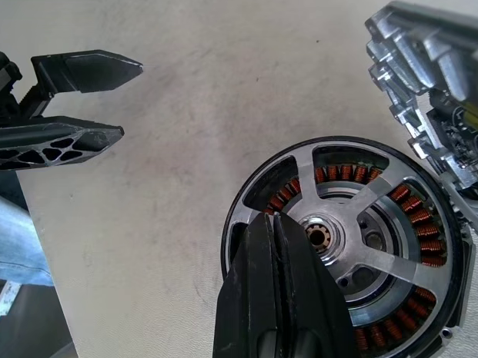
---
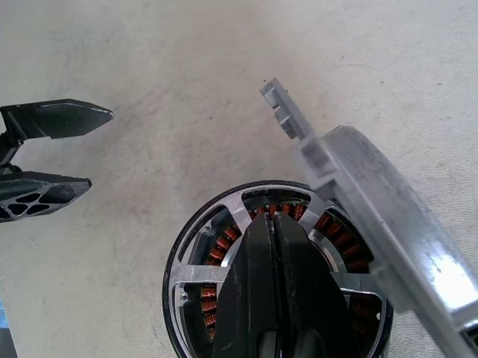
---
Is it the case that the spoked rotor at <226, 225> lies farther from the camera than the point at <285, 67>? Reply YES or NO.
NO
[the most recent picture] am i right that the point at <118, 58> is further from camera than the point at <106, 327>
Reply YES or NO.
YES
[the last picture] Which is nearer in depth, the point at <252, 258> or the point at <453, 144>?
the point at <252, 258>
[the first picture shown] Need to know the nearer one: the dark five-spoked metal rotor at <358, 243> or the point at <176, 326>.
the dark five-spoked metal rotor at <358, 243>
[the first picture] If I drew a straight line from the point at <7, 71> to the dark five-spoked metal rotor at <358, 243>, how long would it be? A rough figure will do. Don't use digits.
eight inches
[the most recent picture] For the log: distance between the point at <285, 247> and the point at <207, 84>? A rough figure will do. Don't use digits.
seven inches
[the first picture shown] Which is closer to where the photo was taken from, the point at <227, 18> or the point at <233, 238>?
the point at <233, 238>
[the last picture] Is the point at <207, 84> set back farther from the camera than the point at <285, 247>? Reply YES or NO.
YES
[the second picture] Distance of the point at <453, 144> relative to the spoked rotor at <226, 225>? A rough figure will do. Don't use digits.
five inches
